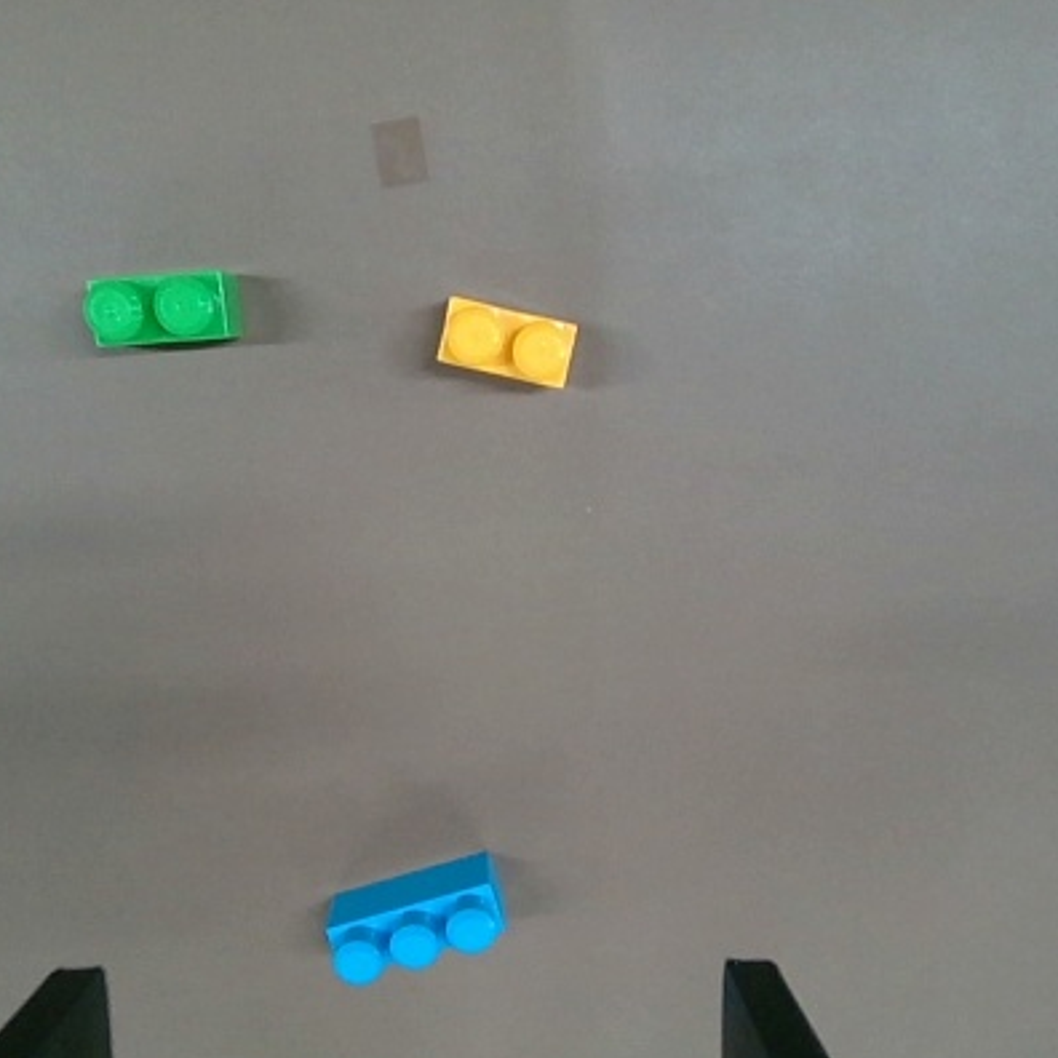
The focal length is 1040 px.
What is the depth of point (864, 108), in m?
0.51
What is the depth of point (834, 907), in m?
0.61
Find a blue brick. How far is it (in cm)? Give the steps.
Location: (399, 920)
Edge pixels: (331, 945), (500, 896)
Apparent size = √((500 − 331)² + (945 − 896)²) = 176 px
Physical size ≈ 9.6 cm
Depth = focal length × physical size ÷ apparent size = 1040 × 9.6 ÷ 176 = 56.7 cm
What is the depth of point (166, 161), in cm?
49.8
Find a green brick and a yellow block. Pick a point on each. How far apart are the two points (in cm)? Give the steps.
Green brick: pixel (142, 311), depth ≈ 47.3 cm
Yellow block: pixel (498, 340), depth ≈ 48.7 cm
Difference in the image plane ≈ 16.3 cm
Depth difference = 48.7 − 47.3 = 1.4 cm
Distance = √(difference in the image plane² + depth difference²) = √(16.3² + 1.4²) = 16.4 cm
